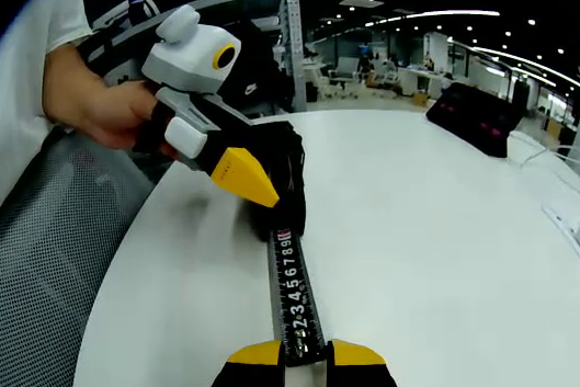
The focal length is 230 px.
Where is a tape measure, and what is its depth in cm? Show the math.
Pixel: (293, 296)
Opposite edges: (273, 301), (312, 292)
Apparent size = sqrt((312 - 273)^2 + (301 - 292)^2) = 40 px
True size: about 2.4 cm
Depth = focal length * true size / apparent size = 230 * 2.4 / 40 = 13.8 cm
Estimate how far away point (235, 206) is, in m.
0.253
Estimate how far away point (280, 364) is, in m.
0.080
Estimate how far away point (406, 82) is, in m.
3.725
